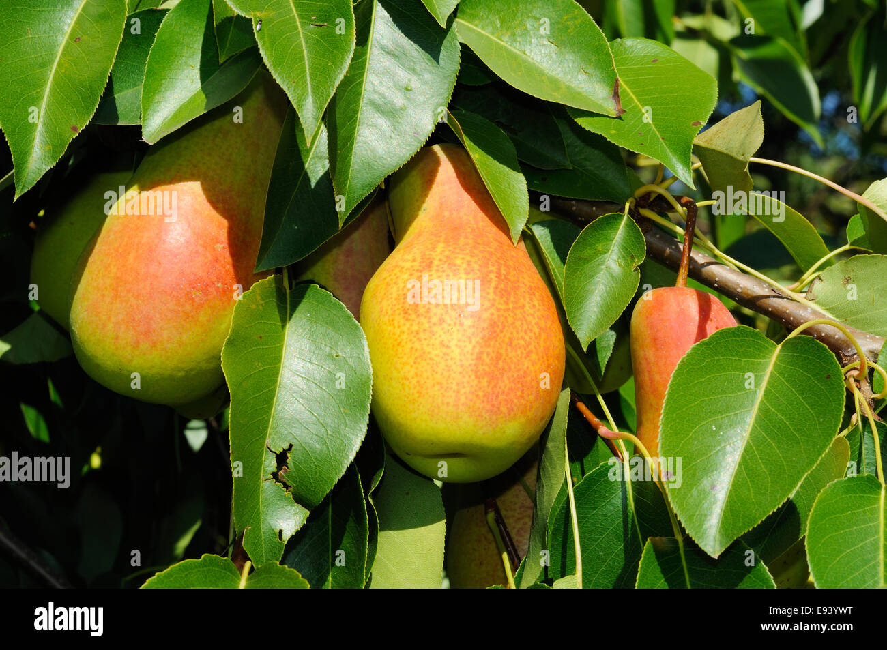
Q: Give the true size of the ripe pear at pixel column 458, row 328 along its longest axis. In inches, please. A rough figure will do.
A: Around 4 inches, longest side.
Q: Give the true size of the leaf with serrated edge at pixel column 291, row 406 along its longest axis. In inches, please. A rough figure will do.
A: Around 3 inches, longest side.
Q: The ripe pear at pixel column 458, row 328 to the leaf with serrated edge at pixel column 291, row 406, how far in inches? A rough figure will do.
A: Close to 2 inches.
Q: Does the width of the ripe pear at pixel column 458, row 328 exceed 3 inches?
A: no
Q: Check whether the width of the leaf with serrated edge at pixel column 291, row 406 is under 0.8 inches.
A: no
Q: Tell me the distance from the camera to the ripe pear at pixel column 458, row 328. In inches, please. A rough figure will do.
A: It's about 15 inches away.
